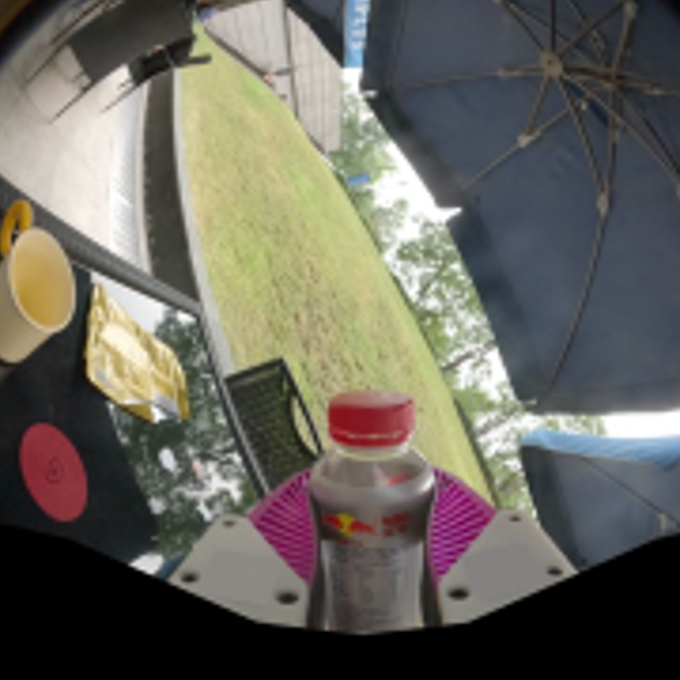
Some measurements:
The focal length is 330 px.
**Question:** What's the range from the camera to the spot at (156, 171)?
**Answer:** Seen from the camera, the spot at (156, 171) lies at a depth of 87.7 inches.

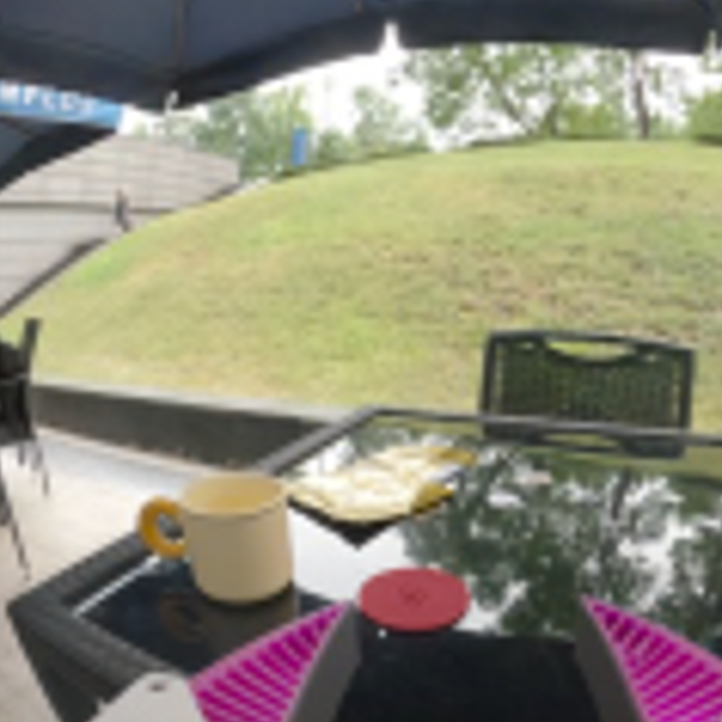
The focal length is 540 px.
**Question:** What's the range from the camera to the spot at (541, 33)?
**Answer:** Seen from the camera, the spot at (541, 33) lies at a depth of 64.3 inches.

